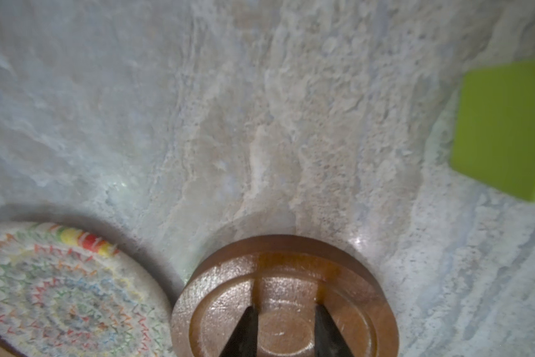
Starting your eye at the lime green block seen at (x=522, y=148) in the image and moving it to the brown wooden disc, does your gaze move left or right?
Answer:
left
Would the brown wooden disc take up more of the picture if it were relocated to the lime green block seen at (x=522, y=148)'s position?
Answer:
yes
In the camera's image, would moving the lime green block seen at (x=522, y=148) straight to the left head it toward the brown wooden disc?
Answer:
yes
Would it be a mistake to say the brown wooden disc is farther from the camera than the lime green block seen at (x=522, y=148)?
Answer:
no
